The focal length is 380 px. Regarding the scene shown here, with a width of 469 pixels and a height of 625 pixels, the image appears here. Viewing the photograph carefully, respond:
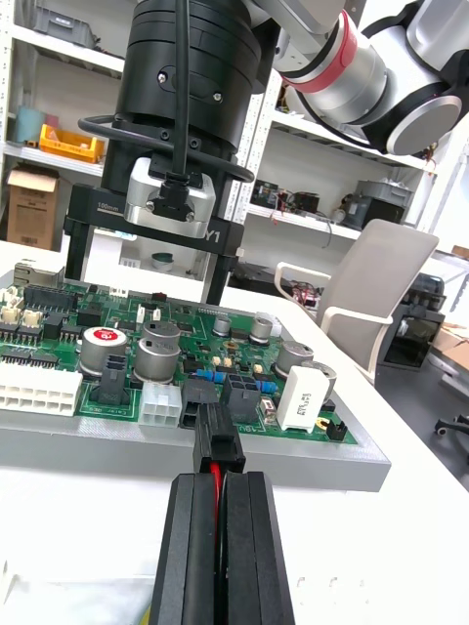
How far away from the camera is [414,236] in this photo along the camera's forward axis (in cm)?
129.3

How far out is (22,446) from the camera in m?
0.12

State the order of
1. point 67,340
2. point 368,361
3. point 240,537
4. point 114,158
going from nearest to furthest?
point 240,537, point 67,340, point 114,158, point 368,361

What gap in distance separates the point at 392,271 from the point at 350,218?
163.0 centimetres

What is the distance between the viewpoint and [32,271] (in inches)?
9.23

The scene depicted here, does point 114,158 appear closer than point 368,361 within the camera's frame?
Yes

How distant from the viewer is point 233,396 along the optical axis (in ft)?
0.49

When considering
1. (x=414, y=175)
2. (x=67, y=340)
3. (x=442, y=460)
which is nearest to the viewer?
(x=67, y=340)

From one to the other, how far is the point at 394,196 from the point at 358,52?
8.349 ft

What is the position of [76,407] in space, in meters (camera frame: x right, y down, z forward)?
(-0.056, 0.035, 0.138)

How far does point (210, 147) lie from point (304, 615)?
26.3cm

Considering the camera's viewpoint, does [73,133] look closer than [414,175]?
Yes

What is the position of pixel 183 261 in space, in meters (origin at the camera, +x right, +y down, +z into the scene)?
(-0.352, -0.366, 2.817)

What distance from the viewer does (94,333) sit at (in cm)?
16.6

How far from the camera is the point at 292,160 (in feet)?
8.98

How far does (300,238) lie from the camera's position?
286.1 cm

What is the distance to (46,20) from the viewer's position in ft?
6.39

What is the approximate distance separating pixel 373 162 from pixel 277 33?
9.455 feet

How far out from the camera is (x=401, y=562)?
29.7 centimetres

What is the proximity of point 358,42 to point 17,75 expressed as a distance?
2.48 m

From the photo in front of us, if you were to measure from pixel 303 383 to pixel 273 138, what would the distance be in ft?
9.21

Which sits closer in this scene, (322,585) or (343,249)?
(322,585)

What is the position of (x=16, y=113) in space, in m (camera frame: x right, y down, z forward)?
(-1.244, -1.144, 2.192)
